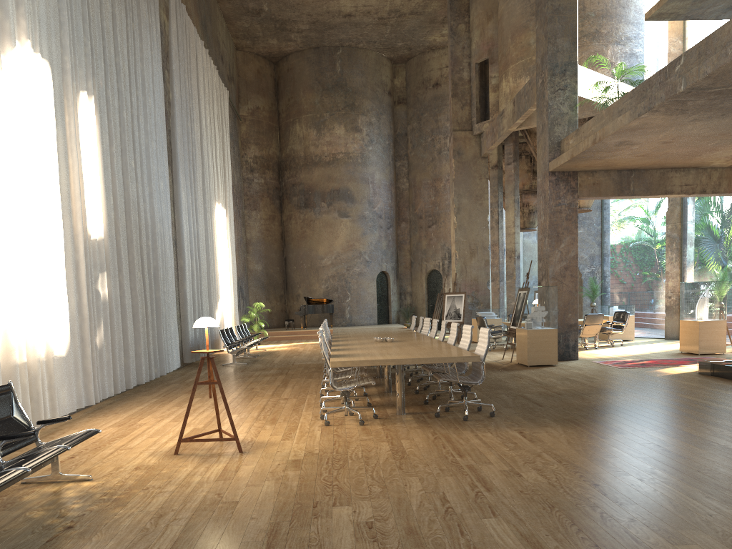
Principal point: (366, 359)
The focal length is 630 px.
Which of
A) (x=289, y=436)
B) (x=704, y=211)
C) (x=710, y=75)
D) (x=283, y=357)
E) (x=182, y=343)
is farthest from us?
(x=704, y=211)

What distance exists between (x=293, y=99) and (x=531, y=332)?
720 inches

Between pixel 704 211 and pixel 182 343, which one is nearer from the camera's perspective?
pixel 182 343

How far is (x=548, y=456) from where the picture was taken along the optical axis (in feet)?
17.7

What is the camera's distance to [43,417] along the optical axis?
709 centimetres

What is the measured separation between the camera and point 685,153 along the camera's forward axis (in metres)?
11.4

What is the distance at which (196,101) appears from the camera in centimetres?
1644

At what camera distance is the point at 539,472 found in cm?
493

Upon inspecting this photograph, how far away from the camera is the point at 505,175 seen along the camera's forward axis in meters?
18.8

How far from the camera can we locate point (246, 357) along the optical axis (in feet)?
53.4

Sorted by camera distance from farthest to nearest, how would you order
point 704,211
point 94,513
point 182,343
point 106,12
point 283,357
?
point 704,211 > point 283,357 > point 182,343 > point 106,12 > point 94,513

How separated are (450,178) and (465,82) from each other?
2.86 metres

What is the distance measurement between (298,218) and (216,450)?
845 inches

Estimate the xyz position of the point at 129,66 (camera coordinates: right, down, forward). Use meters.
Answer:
(-4.10, -5.09, 10.89)

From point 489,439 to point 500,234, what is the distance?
15726 mm

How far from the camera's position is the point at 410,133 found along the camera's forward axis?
2721 centimetres

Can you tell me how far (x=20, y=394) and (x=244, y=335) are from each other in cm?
1101

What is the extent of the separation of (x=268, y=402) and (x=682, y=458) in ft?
17.9

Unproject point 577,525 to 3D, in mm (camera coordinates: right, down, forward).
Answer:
(1266, 996, 3764)

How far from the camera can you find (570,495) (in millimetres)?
4341

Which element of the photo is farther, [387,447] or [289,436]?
[289,436]

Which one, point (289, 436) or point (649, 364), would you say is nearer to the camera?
point (289, 436)

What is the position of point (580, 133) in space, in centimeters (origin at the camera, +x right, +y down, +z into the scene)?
(397, -418, 1162)
